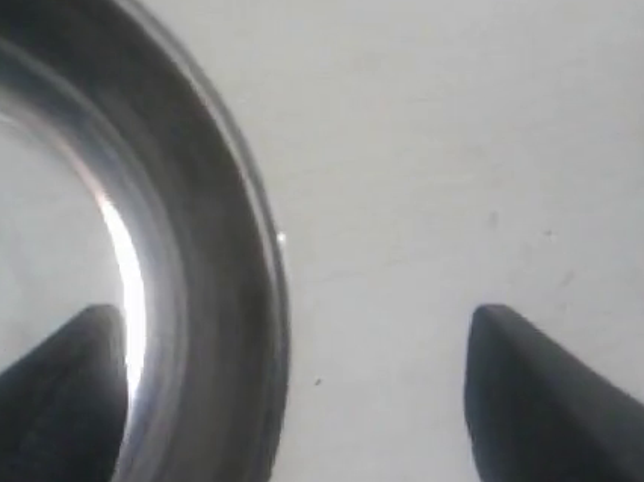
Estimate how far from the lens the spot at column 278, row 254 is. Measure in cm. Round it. 19 centimeters
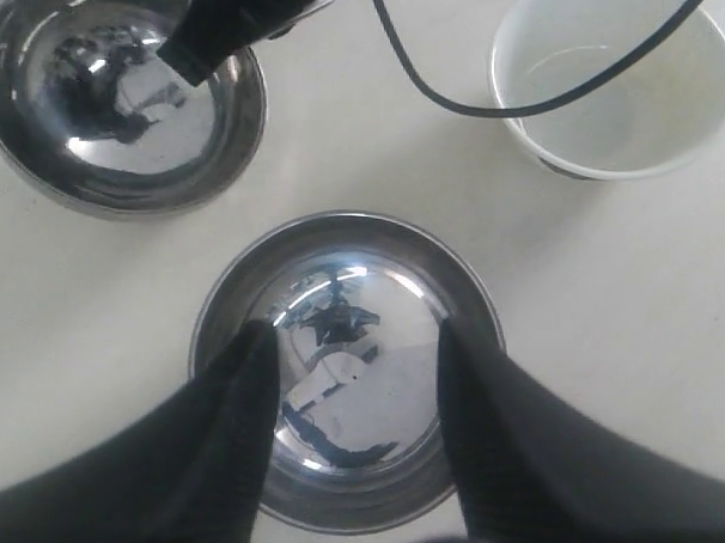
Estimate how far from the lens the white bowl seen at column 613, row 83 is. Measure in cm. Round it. 37 centimeters
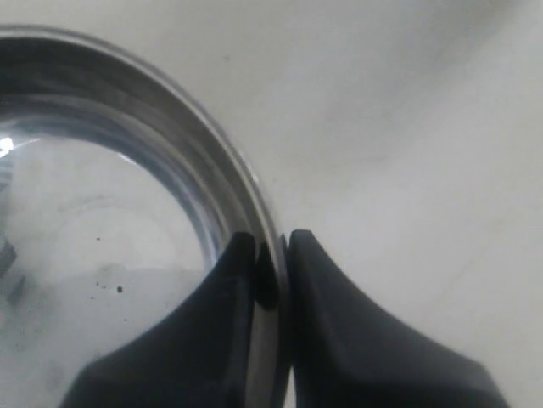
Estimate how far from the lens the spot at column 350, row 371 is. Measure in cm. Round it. 5 centimeters
